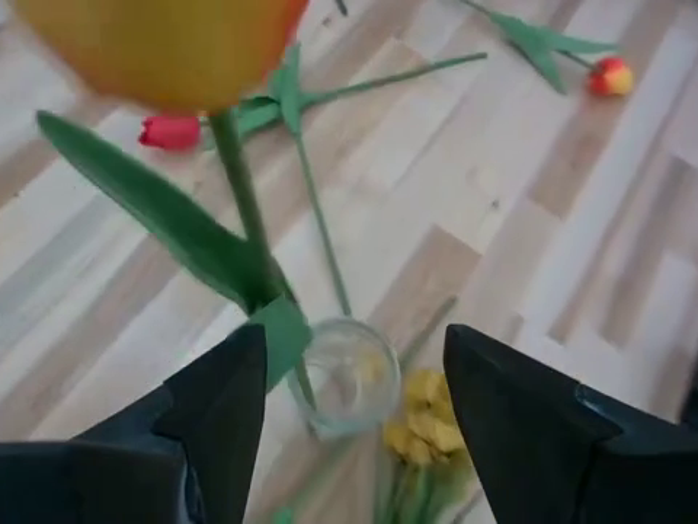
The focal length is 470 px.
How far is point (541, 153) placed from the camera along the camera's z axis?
440 millimetres

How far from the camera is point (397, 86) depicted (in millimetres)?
435

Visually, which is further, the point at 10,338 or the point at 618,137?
the point at 618,137

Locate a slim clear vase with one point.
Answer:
(341, 377)

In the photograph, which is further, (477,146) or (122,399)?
(477,146)

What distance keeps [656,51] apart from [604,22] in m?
0.062

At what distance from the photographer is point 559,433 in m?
0.066

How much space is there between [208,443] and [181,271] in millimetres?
292

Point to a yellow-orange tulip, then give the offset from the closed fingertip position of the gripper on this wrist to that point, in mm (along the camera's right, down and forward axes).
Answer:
[156, 45], offset (-27, -48, -50)

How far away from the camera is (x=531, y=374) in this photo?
0.080 metres

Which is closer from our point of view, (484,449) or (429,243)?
(484,449)

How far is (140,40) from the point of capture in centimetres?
5.9

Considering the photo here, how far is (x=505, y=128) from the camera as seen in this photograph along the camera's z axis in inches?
17.39

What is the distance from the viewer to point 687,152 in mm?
475

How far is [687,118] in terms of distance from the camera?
1.613 feet

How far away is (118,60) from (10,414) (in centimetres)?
31.5

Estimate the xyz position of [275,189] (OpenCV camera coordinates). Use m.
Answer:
(-0.059, -0.058, 0.375)

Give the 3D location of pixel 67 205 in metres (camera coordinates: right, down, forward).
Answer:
(-0.211, -0.042, 0.336)

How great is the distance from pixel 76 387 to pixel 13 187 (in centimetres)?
16.1
